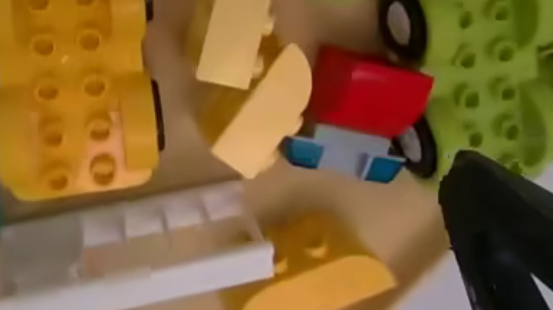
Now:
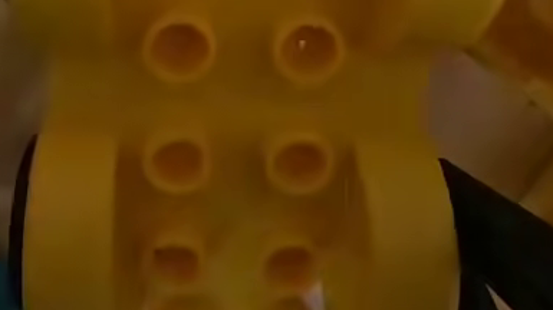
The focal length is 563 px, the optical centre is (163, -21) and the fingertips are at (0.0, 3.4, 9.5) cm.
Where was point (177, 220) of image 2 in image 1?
[50, 120]
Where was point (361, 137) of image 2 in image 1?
[114, 74]
